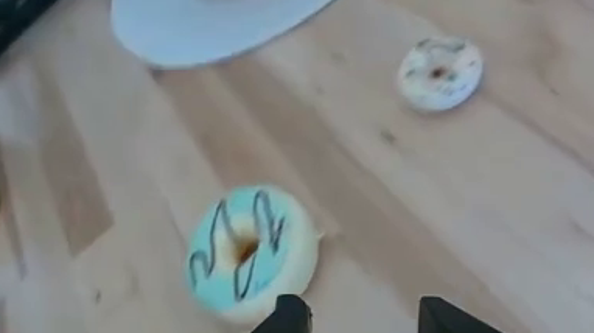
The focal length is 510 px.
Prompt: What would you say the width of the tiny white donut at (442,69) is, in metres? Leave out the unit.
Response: 0.047

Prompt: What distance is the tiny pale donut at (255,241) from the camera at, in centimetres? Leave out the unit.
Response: 28.7

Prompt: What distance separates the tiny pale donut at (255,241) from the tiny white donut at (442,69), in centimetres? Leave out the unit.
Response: 14.6

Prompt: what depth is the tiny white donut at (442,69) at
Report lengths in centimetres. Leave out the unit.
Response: 29.0

